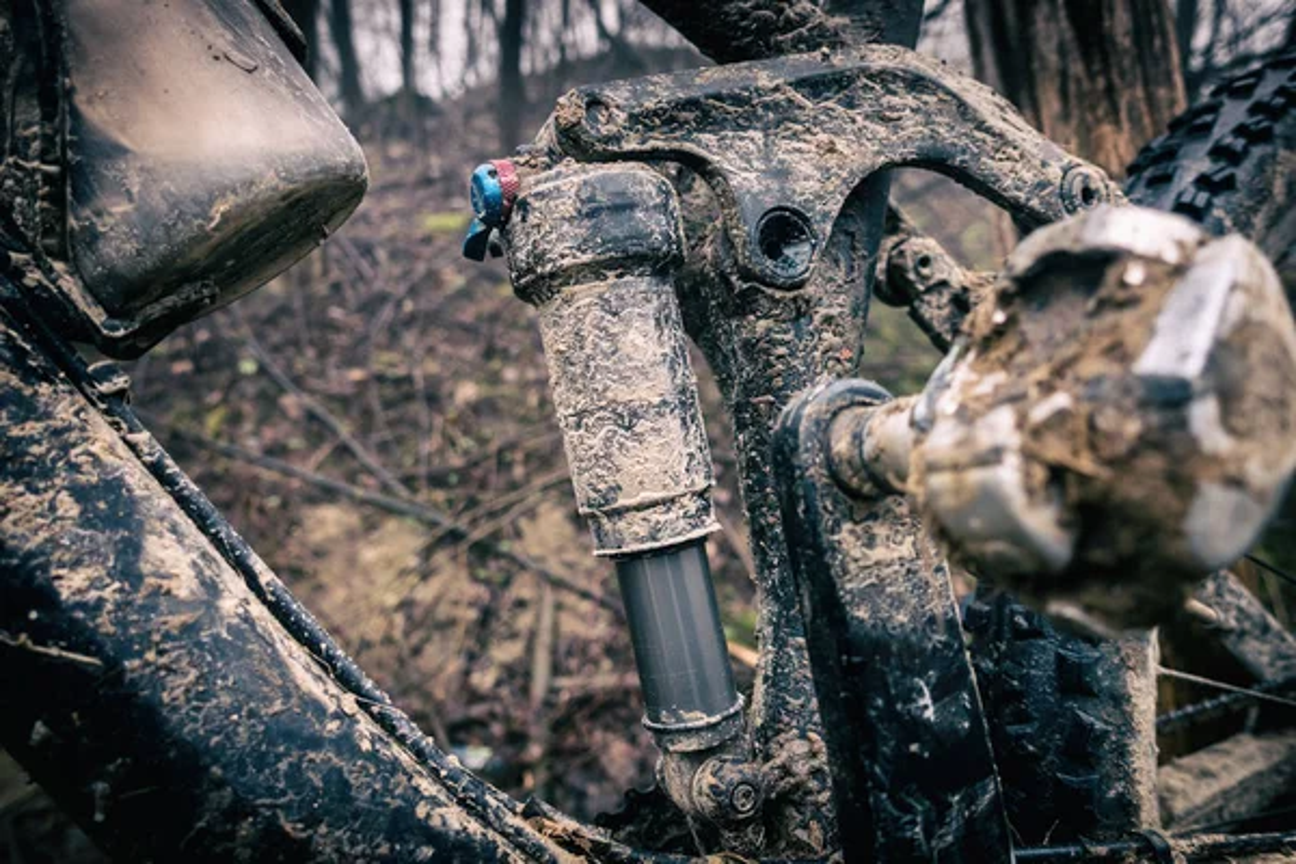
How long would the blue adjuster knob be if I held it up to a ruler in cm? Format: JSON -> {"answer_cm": 3.0}
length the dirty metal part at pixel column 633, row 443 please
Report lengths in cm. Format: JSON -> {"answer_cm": 19.7}
